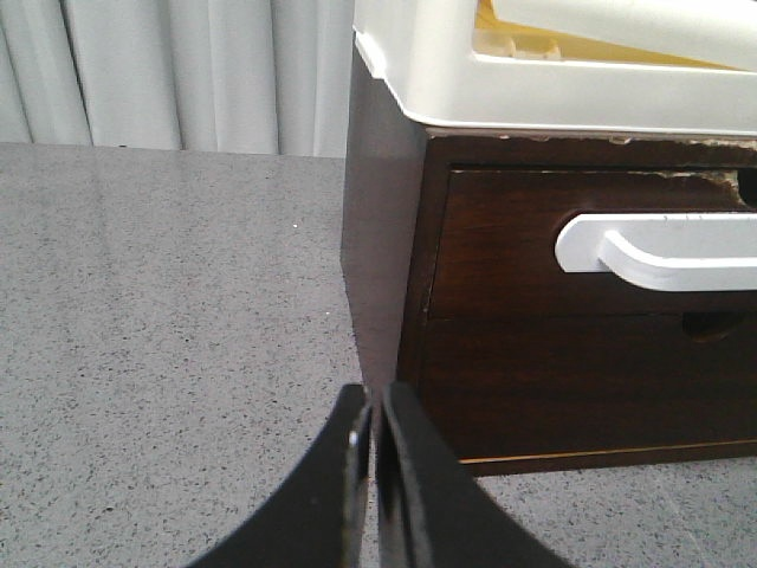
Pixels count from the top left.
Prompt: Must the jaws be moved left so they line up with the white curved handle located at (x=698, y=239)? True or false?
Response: False

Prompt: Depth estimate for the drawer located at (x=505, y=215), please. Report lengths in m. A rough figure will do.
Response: It's roughly 0.26 m from the lens.

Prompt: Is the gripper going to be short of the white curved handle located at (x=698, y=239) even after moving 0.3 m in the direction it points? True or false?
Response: False

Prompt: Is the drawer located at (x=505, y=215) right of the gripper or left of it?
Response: Hmm, right.

